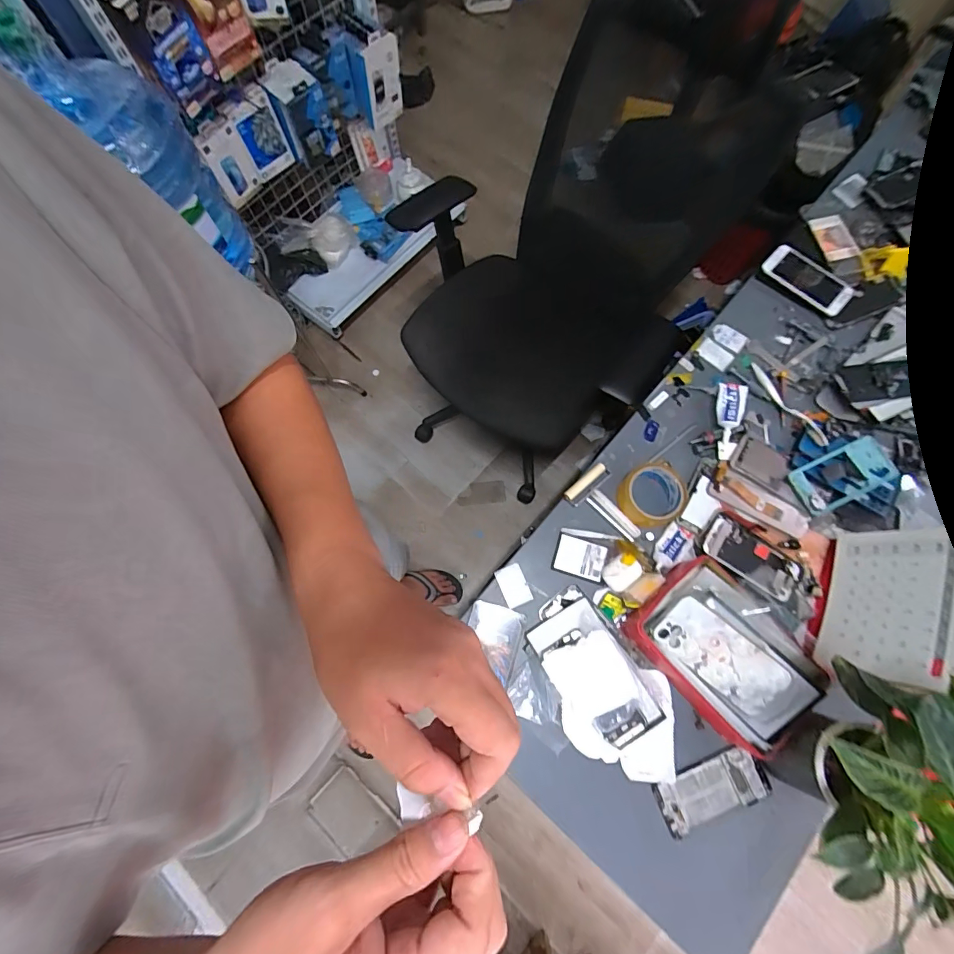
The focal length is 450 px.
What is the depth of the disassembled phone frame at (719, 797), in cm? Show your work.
Edges: (663, 817), (762, 768)
Physical size ≈ 15.4 cm
Size in pixels = √((762 − 663)² + (817 − 768)²) = 110 px
Depth = focal length × physical size ÷ size in pixels = 450 × 15.4 ÷ 110 = 63.0 cm
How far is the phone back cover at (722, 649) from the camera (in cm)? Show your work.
Edges: (667, 614), (777, 697)
Physical size ≈ 18.1 cm
Size in pixels = √((777 − 667)² + (697 − 614)²) = 138 px
Depth = focal length × physical size ÷ size in pixels = 450 × 18.1 ÷ 138 = 59.0 cm
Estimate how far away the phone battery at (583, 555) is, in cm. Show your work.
Edges: (555, 550), (604, 565)
Physical size ≈ 8.1 cm
Size in pixels = √((604 − 555)² + (565 − 550)²) = 51 px
Depth = focal length × physical size ÷ size in pixels = 450 × 8.1 ÷ 51 = 71.5 cm
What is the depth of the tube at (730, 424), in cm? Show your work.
Edges: (734, 382), (720, 461)
Physical size ≈ 13.3 cm
Size in pixels = √((734 − 720)² + (461 − 382)²) = 80 px
Depth = focal length × physical size ÷ size in pixels = 450 × 13.3 ÷ 80 = 74.8 cm
